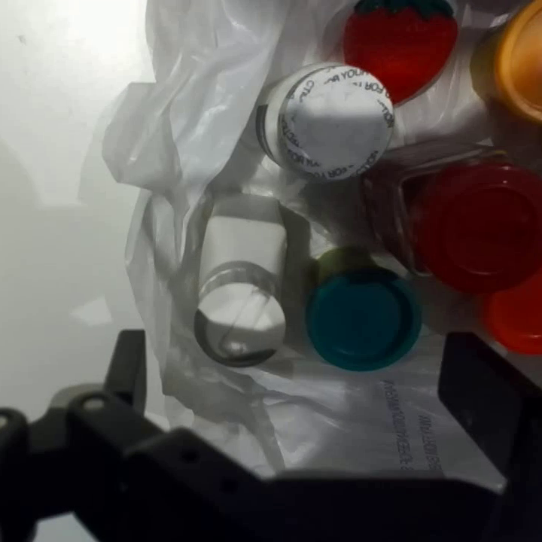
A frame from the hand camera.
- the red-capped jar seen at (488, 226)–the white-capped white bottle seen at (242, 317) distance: 9 centimeters.
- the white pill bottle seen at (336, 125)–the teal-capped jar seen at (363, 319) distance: 10 centimeters.
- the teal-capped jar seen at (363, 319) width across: 5 centimeters.
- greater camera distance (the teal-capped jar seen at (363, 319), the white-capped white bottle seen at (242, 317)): The teal-capped jar.
